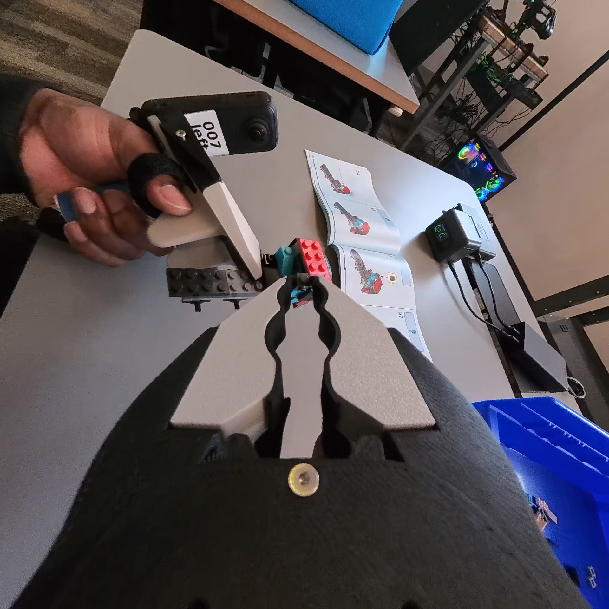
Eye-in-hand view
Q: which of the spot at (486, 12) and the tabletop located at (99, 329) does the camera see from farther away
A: The spot at (486, 12), by depth.
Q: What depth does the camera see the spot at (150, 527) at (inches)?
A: Its depth is about 1.7 in.
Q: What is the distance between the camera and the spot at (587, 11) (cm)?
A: About 210.2 cm from the camera.
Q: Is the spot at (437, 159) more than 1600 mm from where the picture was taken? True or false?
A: true
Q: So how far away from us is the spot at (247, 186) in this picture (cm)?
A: It's 33.7 cm away.
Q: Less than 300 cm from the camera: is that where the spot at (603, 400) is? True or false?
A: true
